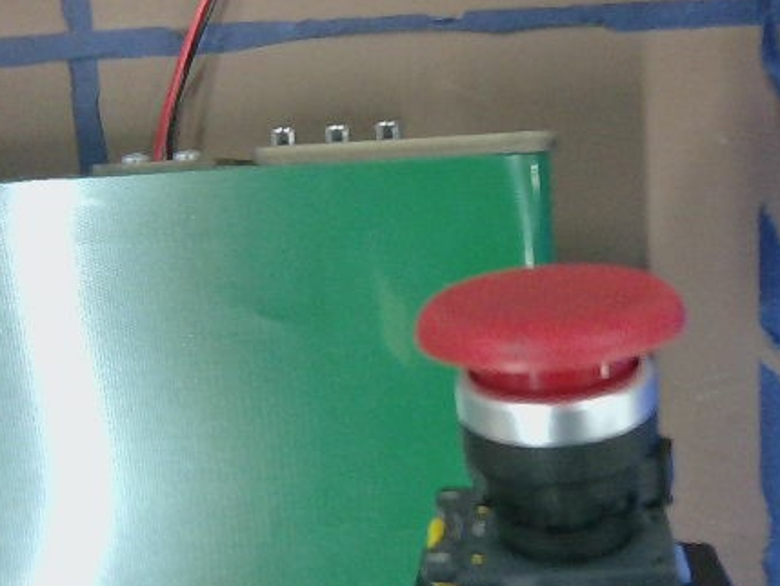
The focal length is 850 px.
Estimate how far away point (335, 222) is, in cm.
24.2
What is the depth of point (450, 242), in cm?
24.4
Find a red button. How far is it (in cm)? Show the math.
Pixel: (559, 328)
Endpoints: (419, 338), (682, 323)
Apparent size = √((682 − 419)² + (338 − 323)²) = 263 px
True size ≈ 4.1 cm
Distance = focal length × true size ÷ apparent size = 850 × 4.1 ÷ 263 = 13.3 cm
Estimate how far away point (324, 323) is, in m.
0.247
